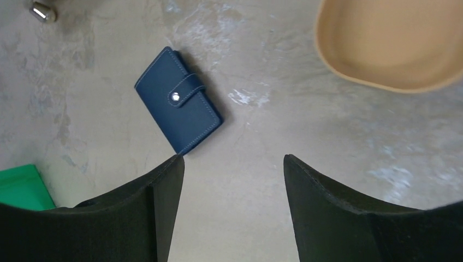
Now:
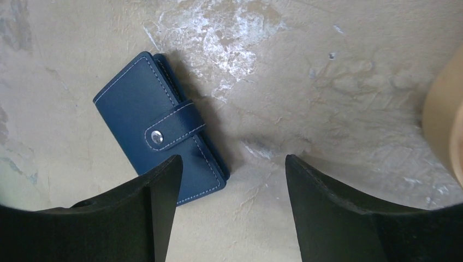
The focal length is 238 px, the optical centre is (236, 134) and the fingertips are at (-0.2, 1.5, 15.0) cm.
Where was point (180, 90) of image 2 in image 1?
[189, 69]
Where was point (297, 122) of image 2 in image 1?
[260, 75]
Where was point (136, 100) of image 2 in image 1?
[162, 77]
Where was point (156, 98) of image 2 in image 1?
[174, 73]
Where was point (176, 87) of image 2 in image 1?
[186, 66]
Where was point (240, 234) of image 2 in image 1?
[235, 168]
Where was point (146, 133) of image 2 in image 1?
[168, 96]
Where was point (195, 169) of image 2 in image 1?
[199, 115]
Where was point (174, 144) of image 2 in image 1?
[186, 100]
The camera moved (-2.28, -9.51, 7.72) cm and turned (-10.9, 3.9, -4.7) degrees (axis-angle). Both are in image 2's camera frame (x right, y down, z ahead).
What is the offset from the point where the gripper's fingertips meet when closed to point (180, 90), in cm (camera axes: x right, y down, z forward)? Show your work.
Match in image 1: (189, 69)
Lens distortion: small
Without the rotation = (189, 69) rotated by (10.9, -3.9, 4.7) degrees = (176, 11)
Shift in y = 11 - 90 = -79 px
Pixels from centre = 11 - 134 = -123 px
Depth = (focal length * move down - pixels from centre * move ahead) / shift = (238 * (-9.51) - (-123) * 7.72) / (-79) = (-2263.38 - (-949.56)) / (-79) = -1313.82 / (-79) = 16.6 cm
Right of the camera = (x - centre x) * depth / focal length = (180 - 236) * 16.6 / 238 = -3.9 cm
Down from the camera = (y - centre y) * depth / focal length = (90 - 134) * 16.6 / 238 = -3.1 cm
Offset = (right, down, depth) - fingertips = (-3.9, -3.1, 16.6) - (-0.2, 1.5, 15.0) = (-3.7, -4.6, 1.6) cm
Between the fingers? no
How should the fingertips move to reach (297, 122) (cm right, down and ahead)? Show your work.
Match in image 1: (260, 75)
Lens distortion: small
Without the rotation = (260, 75) rotated by (10.9, -3.9, 4.7) degrees = (252, 26)
Shift in y = 26 - 122 = -96 px
Pixels from centre = 26 - 134 = -108 px
Depth = (focal length * move down - pixels from centre * move ahead) / shift = (238 * (-9.51) - (-108) * 7.72) / (-96) = (-2263.38 - (-833.76)) / (-96) = -1429.62 / (-96) = 14.9 cm
Right of the camera = (x - centre x) * depth / focal length = (297 - 236) * 14.9 / 238 = 3.8 cm
Down from the camera = (y - centre y) * depth / focal length = (122 - 134) * 14.9 / 238 = -0.8 cm
Offset = (right, down, depth) - fingertips = (3.8, -0.8, 14.9) - (-0.2, 1.5, 15.0) = (4.0, -2.3, -0.1) cm
Between the fingers? no
